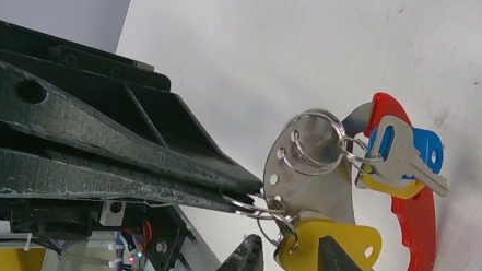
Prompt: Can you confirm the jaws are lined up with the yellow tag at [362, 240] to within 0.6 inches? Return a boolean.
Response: false

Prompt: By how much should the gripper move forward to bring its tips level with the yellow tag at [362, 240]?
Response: roughly 0.7 inches

